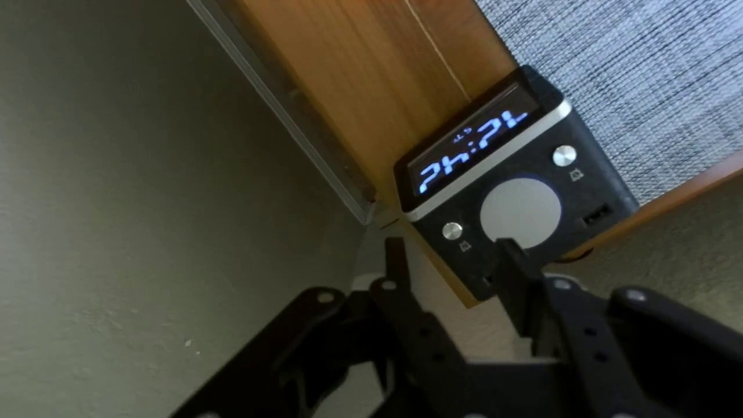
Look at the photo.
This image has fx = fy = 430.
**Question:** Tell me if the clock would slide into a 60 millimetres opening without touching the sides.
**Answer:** No.

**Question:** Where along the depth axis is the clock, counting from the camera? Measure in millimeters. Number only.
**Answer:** 210

